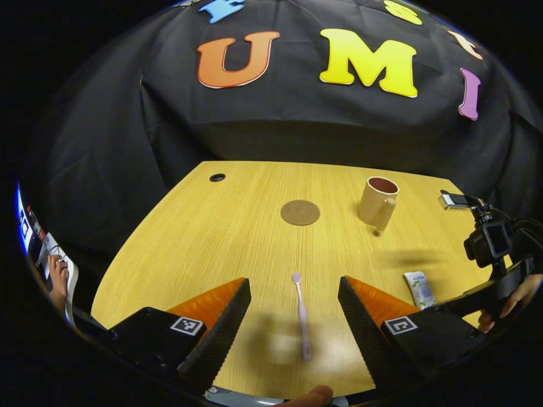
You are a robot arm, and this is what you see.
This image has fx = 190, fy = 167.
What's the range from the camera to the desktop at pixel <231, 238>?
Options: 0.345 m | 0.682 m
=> 0.345 m
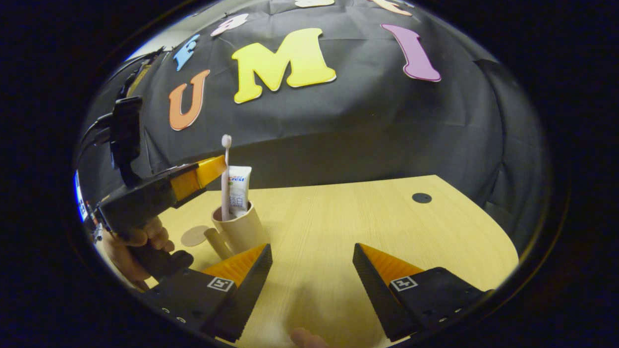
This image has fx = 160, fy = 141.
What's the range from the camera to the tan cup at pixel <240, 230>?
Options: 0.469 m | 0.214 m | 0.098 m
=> 0.214 m
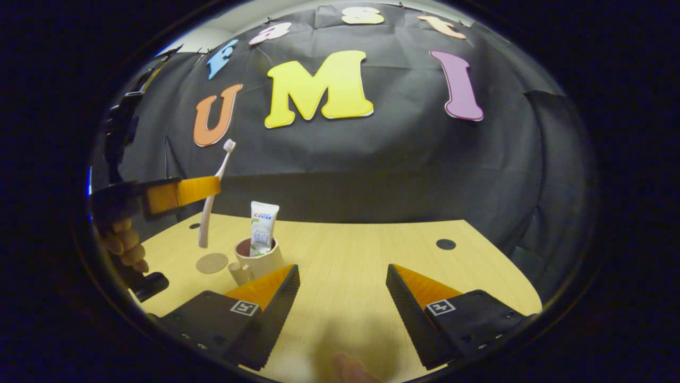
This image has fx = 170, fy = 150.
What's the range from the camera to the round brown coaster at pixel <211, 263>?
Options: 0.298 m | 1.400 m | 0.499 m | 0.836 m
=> 0.298 m
